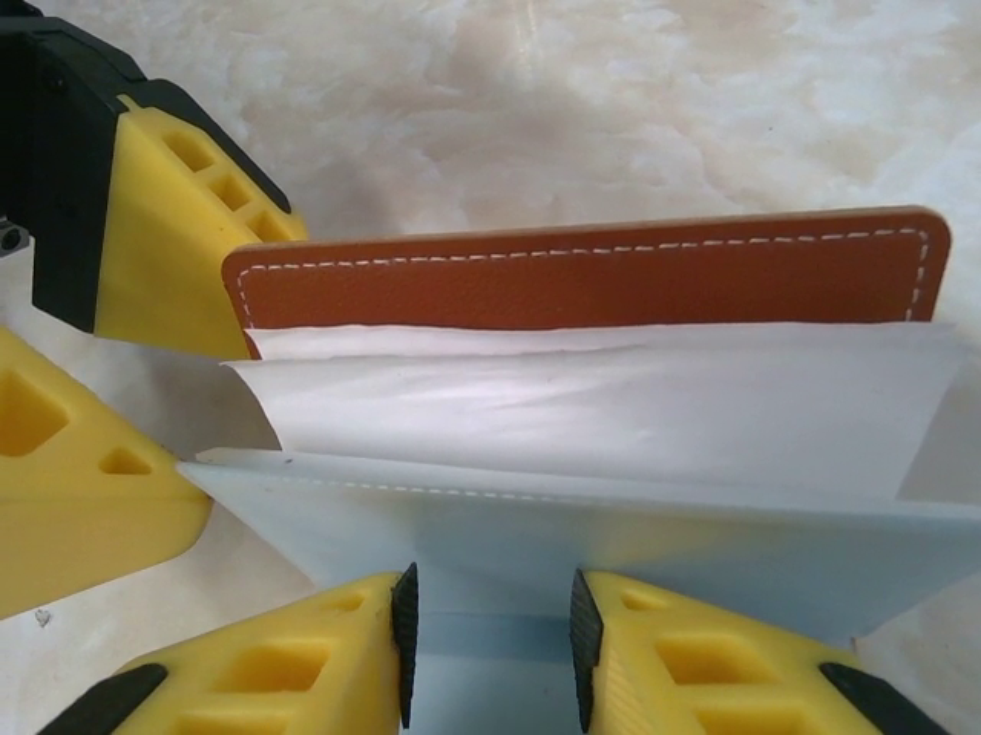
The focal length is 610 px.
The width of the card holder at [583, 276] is 15 mm.
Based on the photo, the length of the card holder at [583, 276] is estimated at 103 mm.
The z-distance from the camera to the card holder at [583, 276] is 85 mm.
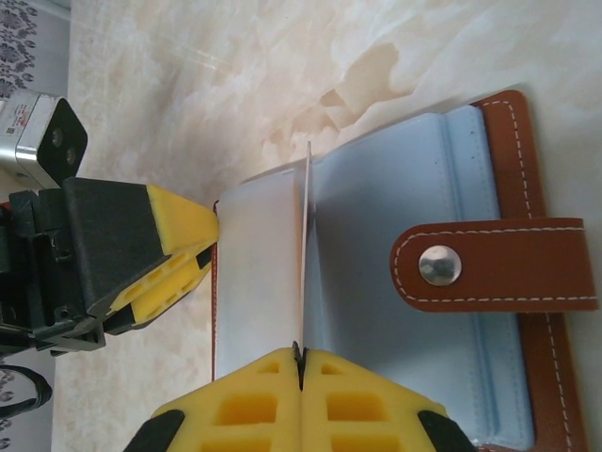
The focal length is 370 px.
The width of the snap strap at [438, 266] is 22 mm.
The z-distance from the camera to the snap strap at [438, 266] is 95 mm.
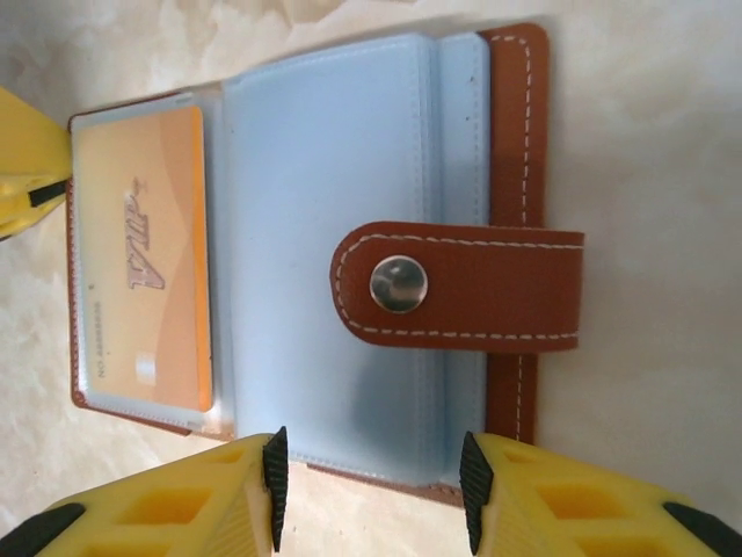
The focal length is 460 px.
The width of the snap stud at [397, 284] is 10 mm.
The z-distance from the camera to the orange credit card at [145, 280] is 137 mm.
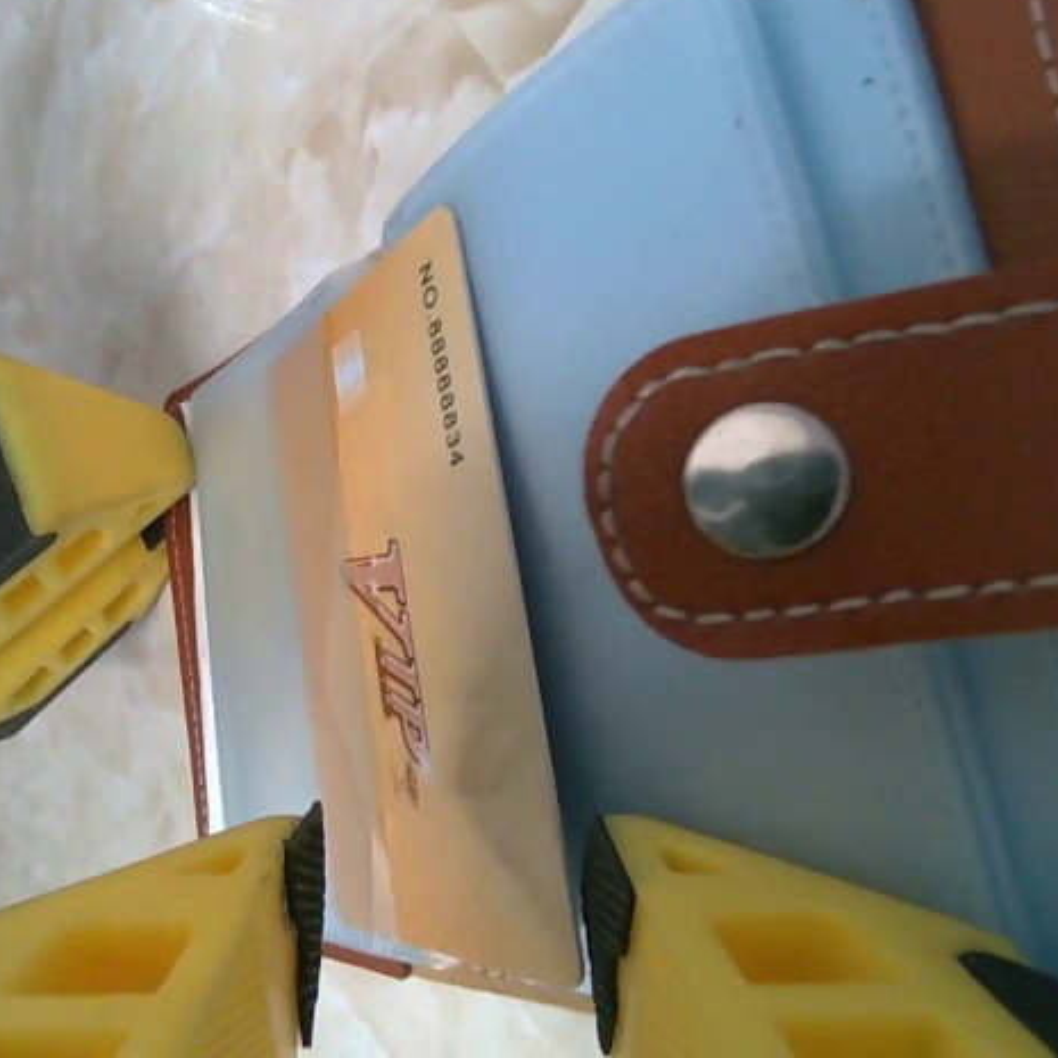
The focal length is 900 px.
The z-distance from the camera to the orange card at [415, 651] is 110 mm.
